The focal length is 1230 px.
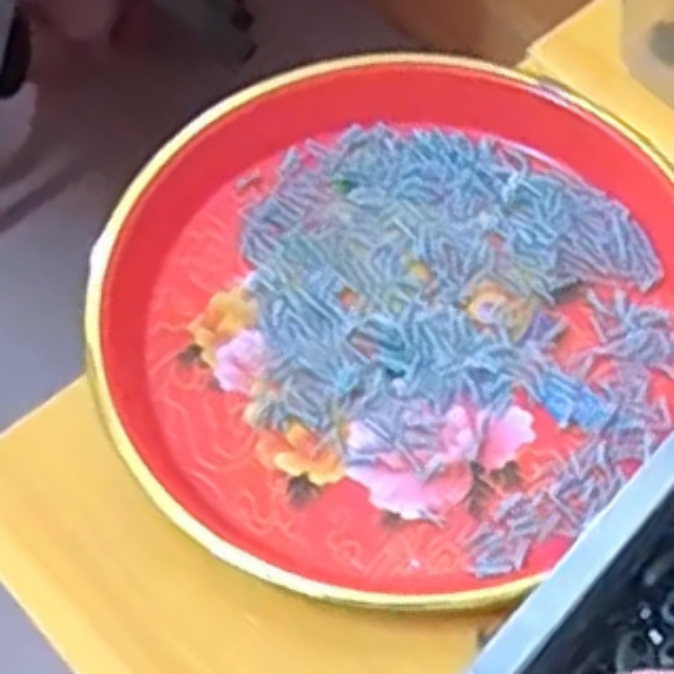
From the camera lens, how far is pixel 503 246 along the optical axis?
47.4 centimetres

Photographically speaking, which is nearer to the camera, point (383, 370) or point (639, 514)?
point (639, 514)

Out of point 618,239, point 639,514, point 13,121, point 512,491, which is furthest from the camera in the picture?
point 13,121

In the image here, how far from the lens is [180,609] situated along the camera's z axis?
37.9cm

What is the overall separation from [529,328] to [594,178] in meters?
0.076

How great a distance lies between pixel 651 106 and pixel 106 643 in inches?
12.40

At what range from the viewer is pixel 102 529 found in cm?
39.3

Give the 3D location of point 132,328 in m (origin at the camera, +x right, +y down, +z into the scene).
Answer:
(-0.073, -0.003, 0.450)

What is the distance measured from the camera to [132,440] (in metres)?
0.424

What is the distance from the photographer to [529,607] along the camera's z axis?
364 mm

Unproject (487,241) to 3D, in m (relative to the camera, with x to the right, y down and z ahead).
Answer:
(0.058, -0.037, 0.476)

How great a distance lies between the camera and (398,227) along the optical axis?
48.2 cm

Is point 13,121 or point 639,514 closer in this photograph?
point 639,514

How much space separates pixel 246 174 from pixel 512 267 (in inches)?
4.45

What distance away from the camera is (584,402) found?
1.443 ft

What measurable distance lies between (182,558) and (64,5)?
2.904 feet

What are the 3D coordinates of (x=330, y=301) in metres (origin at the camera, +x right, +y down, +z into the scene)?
(-0.002, -0.013, 0.463)

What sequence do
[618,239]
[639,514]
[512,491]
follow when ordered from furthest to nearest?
[618,239] > [512,491] > [639,514]

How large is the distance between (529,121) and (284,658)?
0.787 feet

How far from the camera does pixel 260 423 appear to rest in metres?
0.440

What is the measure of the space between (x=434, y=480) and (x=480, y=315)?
0.229ft

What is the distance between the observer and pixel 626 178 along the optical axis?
0.486 meters
